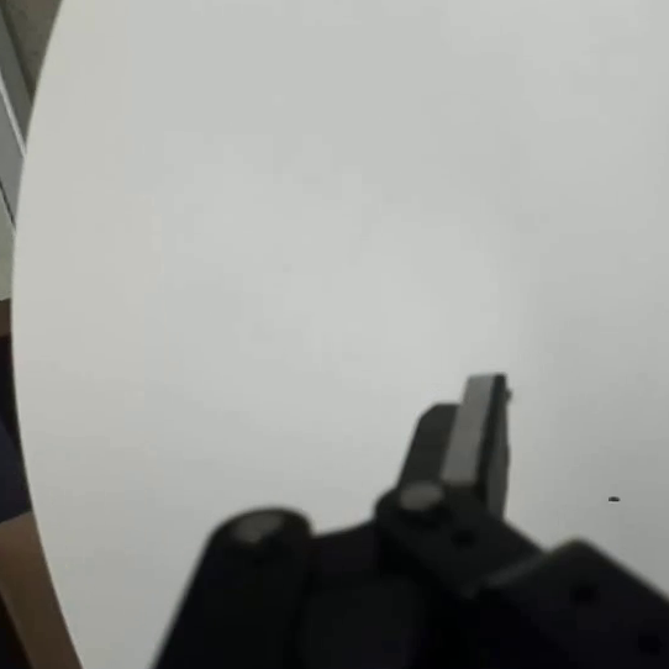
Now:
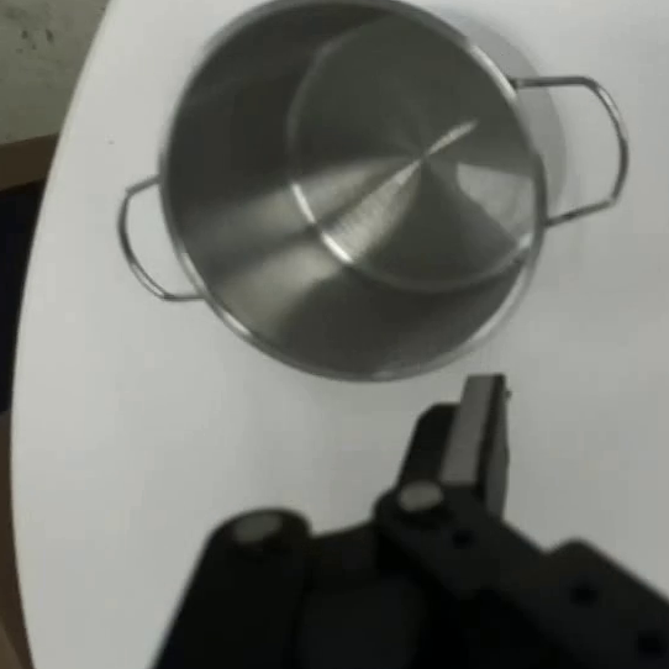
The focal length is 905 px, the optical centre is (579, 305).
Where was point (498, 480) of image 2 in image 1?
on the gripper
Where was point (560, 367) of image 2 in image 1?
[322, 317]
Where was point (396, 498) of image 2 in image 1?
on the gripper
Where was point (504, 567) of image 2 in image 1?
on the gripper
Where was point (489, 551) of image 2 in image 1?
on the gripper
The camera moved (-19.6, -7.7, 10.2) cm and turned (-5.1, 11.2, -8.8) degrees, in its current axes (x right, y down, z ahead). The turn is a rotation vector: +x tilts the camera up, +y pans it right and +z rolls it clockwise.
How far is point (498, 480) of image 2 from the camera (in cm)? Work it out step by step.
Match in image 1: it moves with the camera, so can't triangulate
Estimated depth ≈ 13.3 cm
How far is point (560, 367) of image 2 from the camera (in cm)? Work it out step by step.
Match in image 1: (322, 317)
Lens distortion: small
With the camera's turn undone = (322, 317) rotated by (5.1, -11.2, 8.8) degrees = (123, 177)
Shift in x = 123 - 560 = -437 px
Pixels from centre = 123 - 579 = -456 px
Depth = (focal length · move right - pixels from centre · move ahead) / shift = (905 · (-19.6) - (-456) · 10.2) / (-437) = (-17738 - (-4651.2)) / (-437) = -13086.8 / (-437) = 29.9 cm
